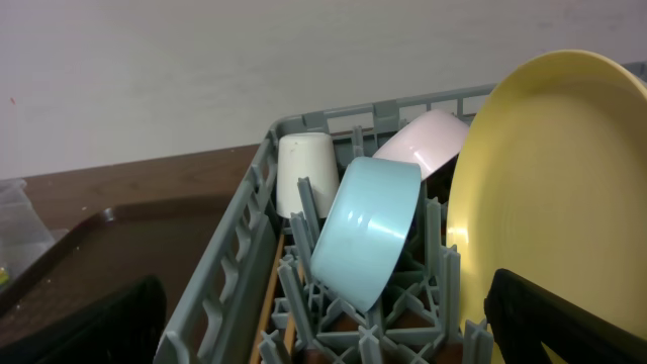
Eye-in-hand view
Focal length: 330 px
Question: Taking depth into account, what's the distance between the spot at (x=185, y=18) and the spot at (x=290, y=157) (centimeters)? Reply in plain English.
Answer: The actual distance between the spot at (x=185, y=18) and the spot at (x=290, y=157) is close to 38 cm.

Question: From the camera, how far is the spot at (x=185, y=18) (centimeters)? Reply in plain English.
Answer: The depth of the spot at (x=185, y=18) is 54 cm.

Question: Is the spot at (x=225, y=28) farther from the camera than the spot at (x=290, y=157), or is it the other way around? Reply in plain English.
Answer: From the camera's viewpoint, the farther of the spot at (x=225, y=28) and the spot at (x=290, y=157) is the spot at (x=225, y=28).

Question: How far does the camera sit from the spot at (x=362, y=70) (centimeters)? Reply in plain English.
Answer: In this image, the depth of the spot at (x=362, y=70) is roughly 56 cm.

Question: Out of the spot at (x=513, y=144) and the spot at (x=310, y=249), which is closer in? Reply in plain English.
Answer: In the comparison between the spot at (x=513, y=144) and the spot at (x=310, y=249), the closer to the camera is the spot at (x=513, y=144).

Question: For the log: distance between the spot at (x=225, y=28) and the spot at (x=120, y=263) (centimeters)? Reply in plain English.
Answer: In the real scene, the spot at (x=225, y=28) and the spot at (x=120, y=263) are separated by 39 cm, point to point.

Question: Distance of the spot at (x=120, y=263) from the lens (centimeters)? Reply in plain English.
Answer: The spot at (x=120, y=263) is at a depth of 40 cm.

